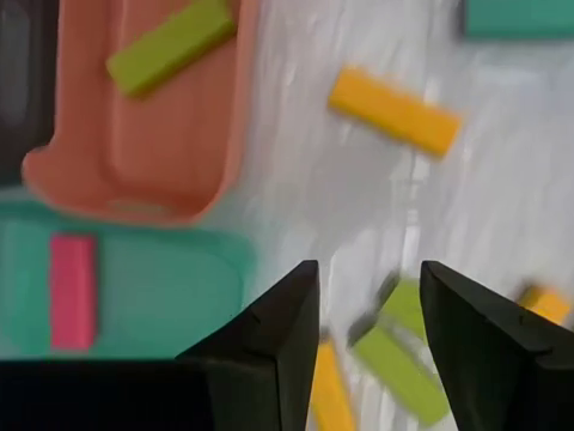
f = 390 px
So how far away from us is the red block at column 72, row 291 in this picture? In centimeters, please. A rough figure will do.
about 25 centimeters
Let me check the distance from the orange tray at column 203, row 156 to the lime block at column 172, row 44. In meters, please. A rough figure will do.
about 0.07 meters
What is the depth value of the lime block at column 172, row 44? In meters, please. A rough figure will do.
about 0.22 meters
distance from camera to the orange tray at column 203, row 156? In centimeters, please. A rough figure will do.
about 25 centimeters
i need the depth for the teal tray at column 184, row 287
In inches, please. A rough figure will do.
about 10 inches
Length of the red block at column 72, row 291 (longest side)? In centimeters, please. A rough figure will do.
about 8 centimeters
